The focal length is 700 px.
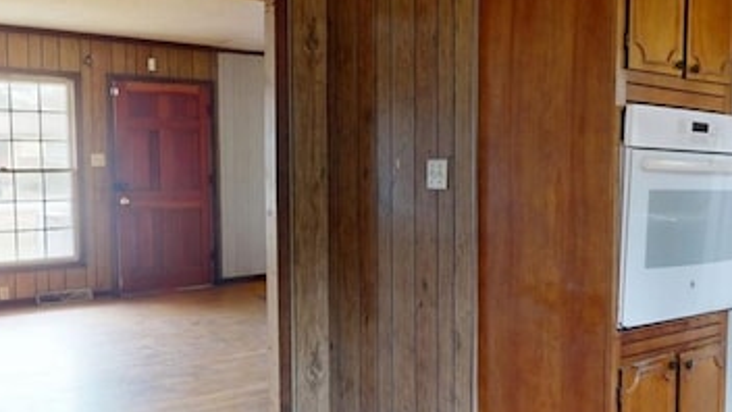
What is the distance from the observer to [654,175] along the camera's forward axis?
2162mm

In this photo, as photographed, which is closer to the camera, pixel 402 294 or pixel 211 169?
pixel 402 294

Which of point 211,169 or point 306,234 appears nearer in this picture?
point 306,234

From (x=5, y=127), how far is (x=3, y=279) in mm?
1388

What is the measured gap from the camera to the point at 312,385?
3.49m

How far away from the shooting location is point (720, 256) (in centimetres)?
237

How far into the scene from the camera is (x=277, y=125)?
3.31m

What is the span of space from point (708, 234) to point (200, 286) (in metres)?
6.11

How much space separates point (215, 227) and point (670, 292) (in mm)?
6065

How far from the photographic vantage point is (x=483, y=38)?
258 cm

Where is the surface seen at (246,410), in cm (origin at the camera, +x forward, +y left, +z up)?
(389, 64, -111)

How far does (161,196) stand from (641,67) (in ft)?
19.7

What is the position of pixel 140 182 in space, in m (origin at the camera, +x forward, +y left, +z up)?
(7.29, 2.23, 0.24)

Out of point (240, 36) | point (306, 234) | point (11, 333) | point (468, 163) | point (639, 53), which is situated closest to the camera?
point (639, 53)

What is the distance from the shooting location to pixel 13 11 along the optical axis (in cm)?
594

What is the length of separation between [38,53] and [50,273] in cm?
205

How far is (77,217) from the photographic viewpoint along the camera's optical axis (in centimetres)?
708

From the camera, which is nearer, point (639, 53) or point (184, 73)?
point (639, 53)

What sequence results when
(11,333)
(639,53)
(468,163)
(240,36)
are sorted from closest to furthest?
1. (639,53)
2. (468,163)
3. (11,333)
4. (240,36)

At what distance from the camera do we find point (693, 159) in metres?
2.26

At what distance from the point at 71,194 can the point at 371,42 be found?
4915 mm

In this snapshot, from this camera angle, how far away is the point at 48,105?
6994mm

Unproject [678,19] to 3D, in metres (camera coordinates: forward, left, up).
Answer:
(2.28, -1.05, 0.63)
